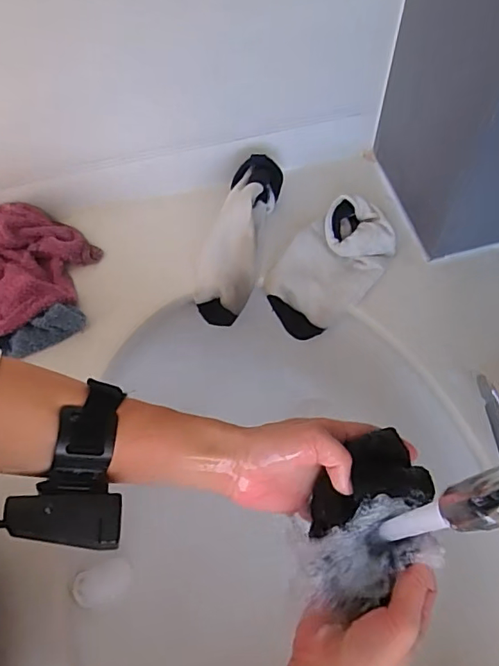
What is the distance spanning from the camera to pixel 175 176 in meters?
0.57

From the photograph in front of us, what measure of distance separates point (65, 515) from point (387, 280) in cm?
36.5

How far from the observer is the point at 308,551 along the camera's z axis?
361 millimetres

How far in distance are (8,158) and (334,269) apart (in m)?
0.35

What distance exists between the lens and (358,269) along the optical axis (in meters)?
0.52

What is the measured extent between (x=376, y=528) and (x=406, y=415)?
0.26 metres

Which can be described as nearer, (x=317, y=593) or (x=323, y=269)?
(x=317, y=593)

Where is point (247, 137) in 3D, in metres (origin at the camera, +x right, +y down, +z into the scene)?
(-0.002, -0.209, 0.548)

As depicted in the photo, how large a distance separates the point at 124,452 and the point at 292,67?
40.0 cm

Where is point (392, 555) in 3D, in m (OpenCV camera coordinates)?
(0.099, 0.155, 0.356)

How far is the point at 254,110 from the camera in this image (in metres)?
0.53

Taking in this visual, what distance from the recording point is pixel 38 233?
53.6 cm

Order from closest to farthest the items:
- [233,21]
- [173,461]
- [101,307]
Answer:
[173,461] < [233,21] < [101,307]

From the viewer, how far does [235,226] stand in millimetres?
516

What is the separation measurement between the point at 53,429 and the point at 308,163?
42.3cm

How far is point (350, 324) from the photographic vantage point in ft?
1.88

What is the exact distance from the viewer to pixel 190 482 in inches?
14.13

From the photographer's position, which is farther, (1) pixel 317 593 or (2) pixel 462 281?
(2) pixel 462 281

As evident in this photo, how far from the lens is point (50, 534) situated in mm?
323

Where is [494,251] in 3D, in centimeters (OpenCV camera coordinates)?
(25.3, -8.4, 52.9)

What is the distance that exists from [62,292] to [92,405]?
20.3cm

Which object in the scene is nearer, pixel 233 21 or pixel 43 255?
pixel 233 21

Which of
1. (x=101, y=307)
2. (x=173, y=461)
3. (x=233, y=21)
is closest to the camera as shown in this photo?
(x=173, y=461)
